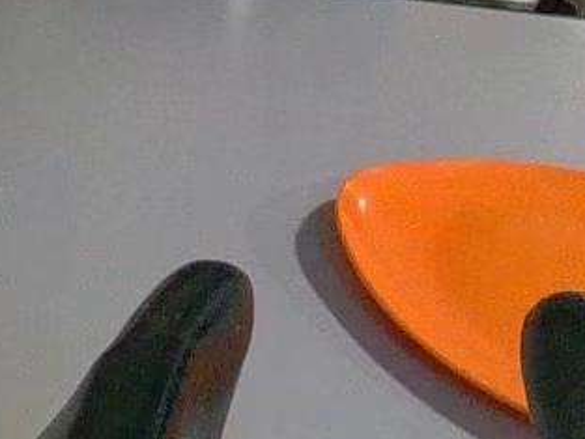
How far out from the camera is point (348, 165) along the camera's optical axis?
42.9 cm

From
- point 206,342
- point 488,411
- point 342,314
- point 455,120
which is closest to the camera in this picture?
point 206,342

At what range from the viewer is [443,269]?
1.135 ft

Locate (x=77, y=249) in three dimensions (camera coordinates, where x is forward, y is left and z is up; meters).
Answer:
(0.331, 0.092, -0.013)

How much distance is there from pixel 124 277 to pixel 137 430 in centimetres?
25.9

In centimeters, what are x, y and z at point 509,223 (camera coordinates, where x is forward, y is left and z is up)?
(39.3, -11.3, -0.2)

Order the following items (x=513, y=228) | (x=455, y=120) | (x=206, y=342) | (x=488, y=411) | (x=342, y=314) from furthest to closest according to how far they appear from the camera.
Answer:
(x=455, y=120)
(x=513, y=228)
(x=342, y=314)
(x=488, y=411)
(x=206, y=342)

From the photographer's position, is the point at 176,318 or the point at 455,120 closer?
the point at 176,318

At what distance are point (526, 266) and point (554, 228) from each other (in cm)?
4.5

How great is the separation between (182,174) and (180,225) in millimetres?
48

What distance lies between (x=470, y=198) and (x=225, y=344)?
332 millimetres

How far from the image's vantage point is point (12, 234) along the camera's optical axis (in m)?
0.334

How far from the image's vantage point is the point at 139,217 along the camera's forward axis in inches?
14.08

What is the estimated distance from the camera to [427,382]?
0.285 metres

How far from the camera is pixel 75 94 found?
463 millimetres

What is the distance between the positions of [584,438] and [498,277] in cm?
27.2

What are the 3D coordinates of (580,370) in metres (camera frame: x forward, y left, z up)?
(0.085, -0.033, -0.017)

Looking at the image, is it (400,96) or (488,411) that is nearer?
(488,411)

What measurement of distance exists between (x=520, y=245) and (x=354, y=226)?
0.093m

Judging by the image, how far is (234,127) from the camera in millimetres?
452

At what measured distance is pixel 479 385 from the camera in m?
0.271

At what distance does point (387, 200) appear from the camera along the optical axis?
1.232 feet
